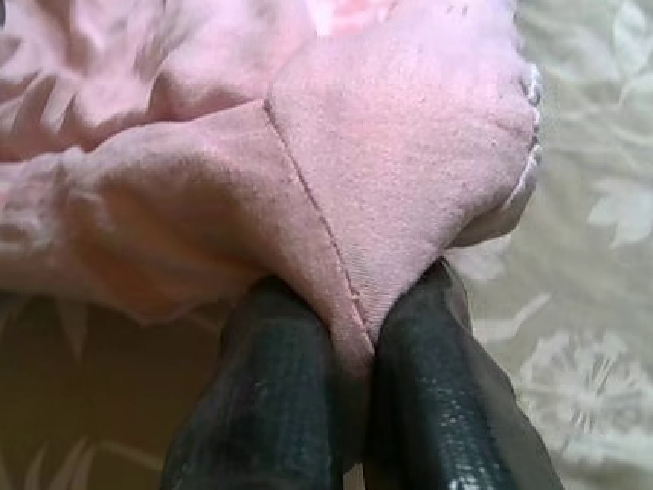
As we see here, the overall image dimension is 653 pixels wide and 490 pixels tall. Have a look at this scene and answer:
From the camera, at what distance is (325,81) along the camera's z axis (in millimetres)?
94

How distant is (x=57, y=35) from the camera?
25.5cm

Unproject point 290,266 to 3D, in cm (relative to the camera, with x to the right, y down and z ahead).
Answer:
(-0.4, 0.3, 7.5)

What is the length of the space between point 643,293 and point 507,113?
0.633ft

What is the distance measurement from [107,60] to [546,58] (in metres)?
0.205

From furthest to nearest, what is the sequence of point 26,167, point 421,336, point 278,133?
point 26,167
point 278,133
point 421,336

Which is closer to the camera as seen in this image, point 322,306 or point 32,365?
point 322,306

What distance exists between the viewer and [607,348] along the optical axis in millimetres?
251

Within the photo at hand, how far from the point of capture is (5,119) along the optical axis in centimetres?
23.0

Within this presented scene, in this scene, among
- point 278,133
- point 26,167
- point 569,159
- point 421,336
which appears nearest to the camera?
point 421,336

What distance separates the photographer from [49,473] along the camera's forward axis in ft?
0.838

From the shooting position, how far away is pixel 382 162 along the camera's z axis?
3.29 inches

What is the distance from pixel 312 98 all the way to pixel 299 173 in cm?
1.5

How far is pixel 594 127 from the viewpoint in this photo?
0.950 ft

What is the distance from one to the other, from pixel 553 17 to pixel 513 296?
0.151m

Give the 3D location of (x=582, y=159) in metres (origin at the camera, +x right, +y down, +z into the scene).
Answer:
(0.118, -0.039, 0.284)

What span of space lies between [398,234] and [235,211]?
0.078 ft

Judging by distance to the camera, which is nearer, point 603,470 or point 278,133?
point 278,133

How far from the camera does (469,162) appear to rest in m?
0.090

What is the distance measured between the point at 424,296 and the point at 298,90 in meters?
0.040

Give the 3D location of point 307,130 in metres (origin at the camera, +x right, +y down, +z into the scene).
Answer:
(-0.003, -0.016, 0.087)

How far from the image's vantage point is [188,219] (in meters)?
0.098

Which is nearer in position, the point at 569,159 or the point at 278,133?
the point at 278,133
